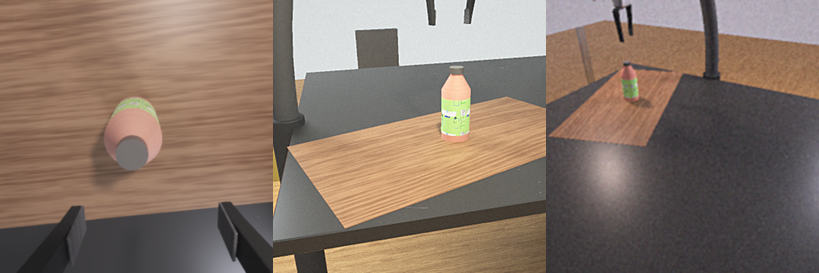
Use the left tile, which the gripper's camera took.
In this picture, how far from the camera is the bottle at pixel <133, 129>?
10.0 inches
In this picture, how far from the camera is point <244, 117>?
15.2 inches
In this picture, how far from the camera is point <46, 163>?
16.2 inches
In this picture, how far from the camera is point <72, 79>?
14.7 inches
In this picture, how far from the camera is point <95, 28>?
14.0 inches
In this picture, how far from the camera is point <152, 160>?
16.1 inches
